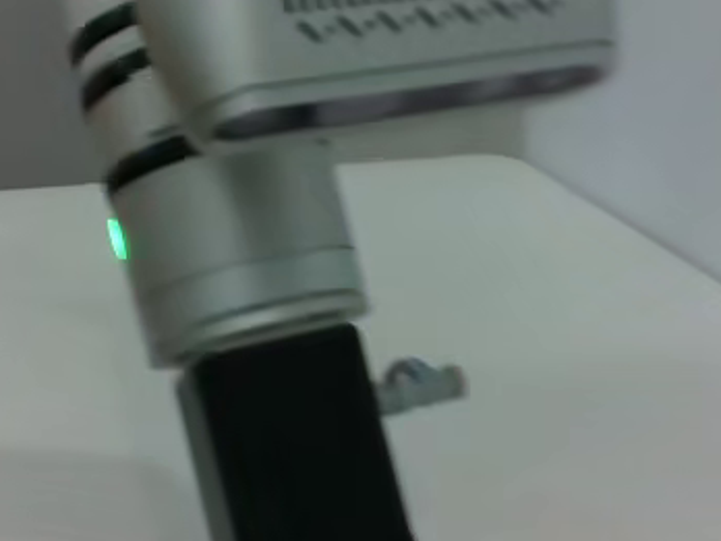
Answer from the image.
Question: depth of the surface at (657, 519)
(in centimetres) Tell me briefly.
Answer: Looks like 51.9 centimetres.

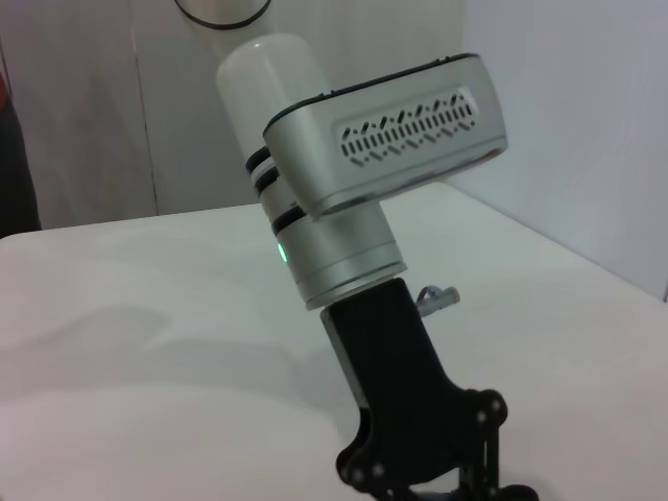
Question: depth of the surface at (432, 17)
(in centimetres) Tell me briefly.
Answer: Looks like 107.6 centimetres.

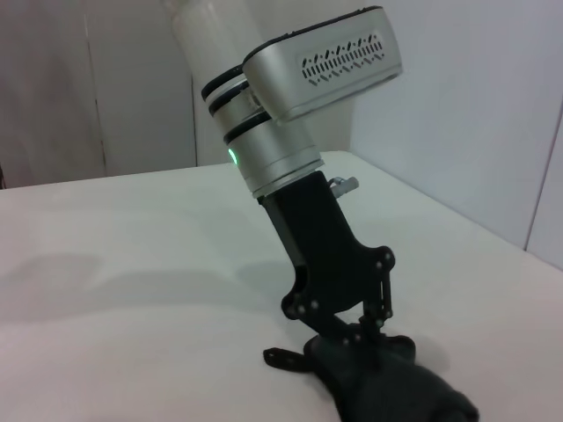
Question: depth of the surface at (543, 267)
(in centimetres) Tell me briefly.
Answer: Looks like 60.4 centimetres.

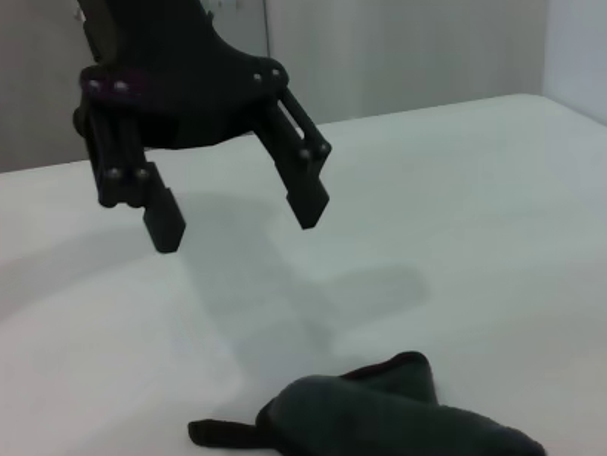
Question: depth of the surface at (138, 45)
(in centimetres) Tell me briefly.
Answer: Looks like 36.8 centimetres.

